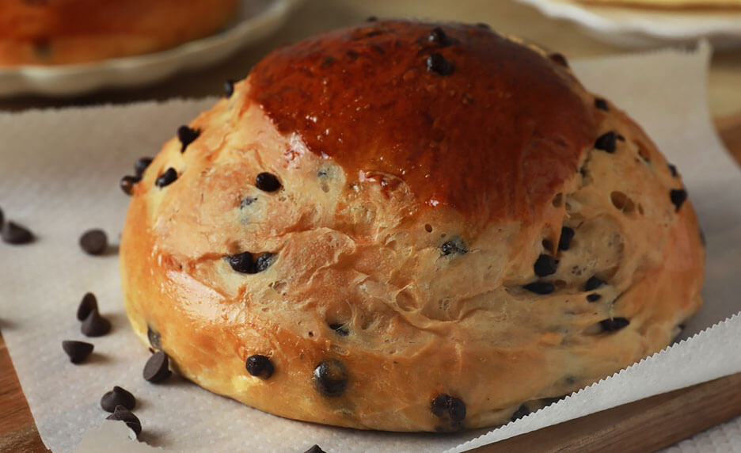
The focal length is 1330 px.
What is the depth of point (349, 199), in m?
0.343
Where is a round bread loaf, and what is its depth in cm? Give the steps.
Position in the image: (410, 235)
Opposite edges: (121, 243), (695, 227)
Size in pixels = sqrt((695 - 121)**2 + (243 - 227)**2) = 574 px
Real size ~ 15.0 cm
Distance = focal length * real size / size in pixels = 1330 * 15.0 / 574 = 34.8 cm
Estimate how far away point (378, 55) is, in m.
0.362
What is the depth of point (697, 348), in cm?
34.1
